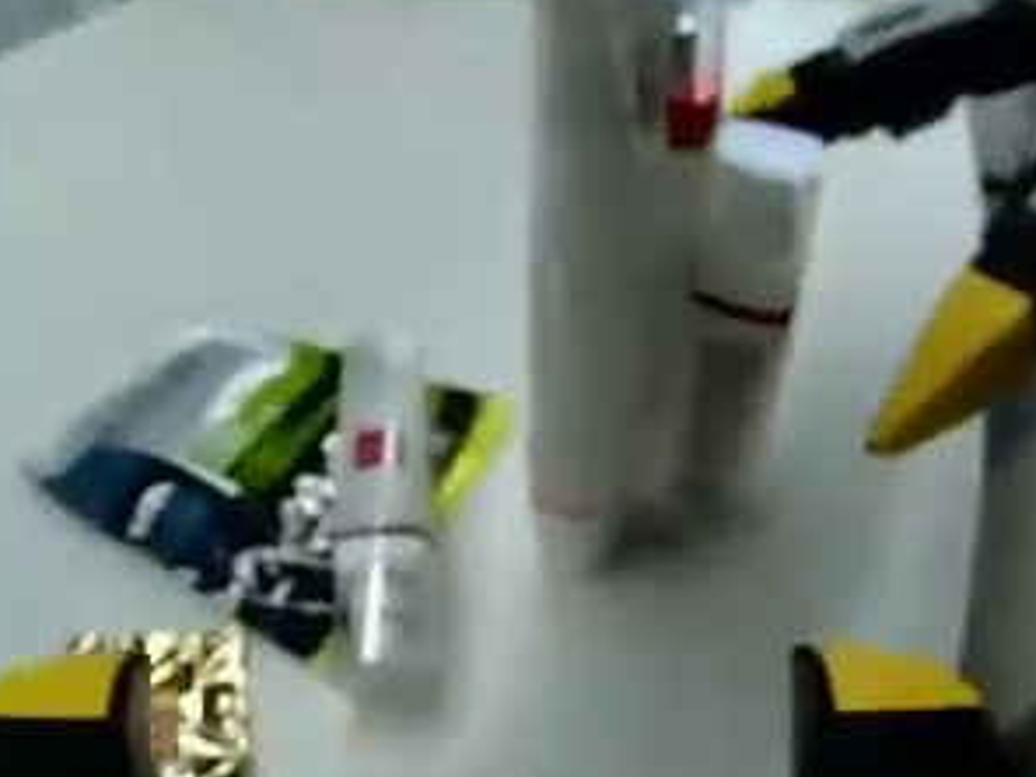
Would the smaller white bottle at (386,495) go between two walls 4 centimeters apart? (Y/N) Y
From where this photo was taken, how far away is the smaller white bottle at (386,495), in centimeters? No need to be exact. About 21 centimeters from the camera.
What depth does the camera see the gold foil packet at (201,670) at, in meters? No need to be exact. I'd estimate 0.20 meters.
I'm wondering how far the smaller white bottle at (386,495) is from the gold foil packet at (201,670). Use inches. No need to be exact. That's roughly 3 inches.
